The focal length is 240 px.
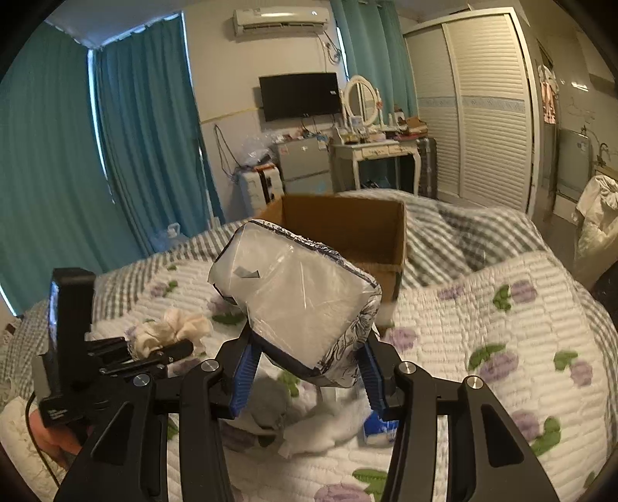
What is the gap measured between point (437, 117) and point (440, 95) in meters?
0.249

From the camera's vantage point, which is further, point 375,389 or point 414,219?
point 414,219

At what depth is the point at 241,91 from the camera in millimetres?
1605

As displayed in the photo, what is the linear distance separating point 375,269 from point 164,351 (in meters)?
0.216

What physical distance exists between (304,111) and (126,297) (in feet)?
6.544

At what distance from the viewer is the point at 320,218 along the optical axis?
1.366 ft

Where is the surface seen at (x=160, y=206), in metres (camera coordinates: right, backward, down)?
(-1.391, -1.879, -0.497)

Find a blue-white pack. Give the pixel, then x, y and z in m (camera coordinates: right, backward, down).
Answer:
(379, 429), at (0.058, -0.153, 0.140)

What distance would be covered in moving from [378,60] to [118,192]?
2.846m

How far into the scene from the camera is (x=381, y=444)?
0.153m

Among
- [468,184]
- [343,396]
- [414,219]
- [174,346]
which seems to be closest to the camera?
[174,346]

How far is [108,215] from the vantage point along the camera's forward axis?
4.860 ft

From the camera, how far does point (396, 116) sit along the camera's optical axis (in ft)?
6.638

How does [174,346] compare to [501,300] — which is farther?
[501,300]

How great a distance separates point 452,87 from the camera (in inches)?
59.31

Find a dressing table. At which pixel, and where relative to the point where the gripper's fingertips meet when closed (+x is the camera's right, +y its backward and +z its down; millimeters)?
(379, 155), offset (585, -1661, -903)

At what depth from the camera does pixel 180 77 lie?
1.407m

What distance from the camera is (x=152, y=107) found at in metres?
1.442

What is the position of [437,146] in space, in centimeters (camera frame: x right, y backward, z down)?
(137.7, -207.1, -120.3)
